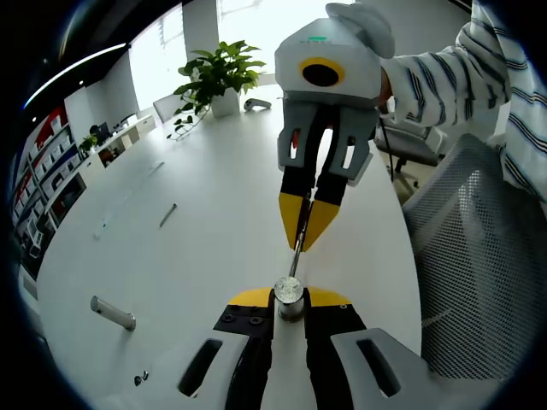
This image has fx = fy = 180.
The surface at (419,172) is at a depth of 1.417 m.
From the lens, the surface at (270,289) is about 0.112 m away.
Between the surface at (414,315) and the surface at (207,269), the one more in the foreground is the surface at (414,315).
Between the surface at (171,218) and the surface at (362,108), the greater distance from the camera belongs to the surface at (171,218).
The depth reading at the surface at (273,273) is 0.186 m.
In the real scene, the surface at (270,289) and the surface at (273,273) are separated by 0.076 m, point to point.
